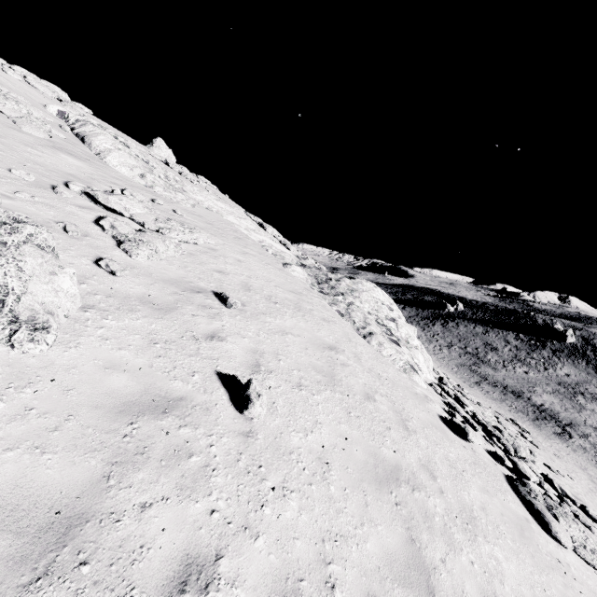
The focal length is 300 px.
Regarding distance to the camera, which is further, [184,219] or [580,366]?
[580,366]

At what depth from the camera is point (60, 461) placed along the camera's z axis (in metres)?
2.99

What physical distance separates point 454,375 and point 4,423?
4719 cm

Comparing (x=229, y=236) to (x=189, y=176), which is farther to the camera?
(x=189, y=176)

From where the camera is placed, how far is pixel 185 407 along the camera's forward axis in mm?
4398

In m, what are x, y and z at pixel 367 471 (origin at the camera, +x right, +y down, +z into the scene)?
(1.22, 3.04, 5.24)

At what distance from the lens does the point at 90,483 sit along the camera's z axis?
295 cm

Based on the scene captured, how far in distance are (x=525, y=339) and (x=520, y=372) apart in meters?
16.6

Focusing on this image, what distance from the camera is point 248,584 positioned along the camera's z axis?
289 centimetres

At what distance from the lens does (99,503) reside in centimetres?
285

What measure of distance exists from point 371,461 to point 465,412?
11.1 m

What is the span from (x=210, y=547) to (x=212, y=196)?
77.0 feet

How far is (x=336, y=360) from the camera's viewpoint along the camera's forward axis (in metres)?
8.70

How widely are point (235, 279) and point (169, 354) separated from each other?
533 centimetres

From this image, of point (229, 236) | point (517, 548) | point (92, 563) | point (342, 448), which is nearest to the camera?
point (92, 563)

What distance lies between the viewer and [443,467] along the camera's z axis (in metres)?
6.92

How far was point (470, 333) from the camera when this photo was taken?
63.3m

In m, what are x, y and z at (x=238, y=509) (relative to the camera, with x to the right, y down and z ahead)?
(-0.70, 2.46, 3.48)

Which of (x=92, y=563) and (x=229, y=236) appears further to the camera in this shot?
(x=229, y=236)

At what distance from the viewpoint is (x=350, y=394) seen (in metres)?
7.37

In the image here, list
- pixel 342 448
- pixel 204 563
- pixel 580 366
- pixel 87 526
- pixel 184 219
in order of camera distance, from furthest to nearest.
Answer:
pixel 580 366
pixel 184 219
pixel 342 448
pixel 204 563
pixel 87 526

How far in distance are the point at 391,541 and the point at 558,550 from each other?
19.0 ft

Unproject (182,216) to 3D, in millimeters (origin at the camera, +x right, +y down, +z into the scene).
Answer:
(-5280, -3711, 13570)
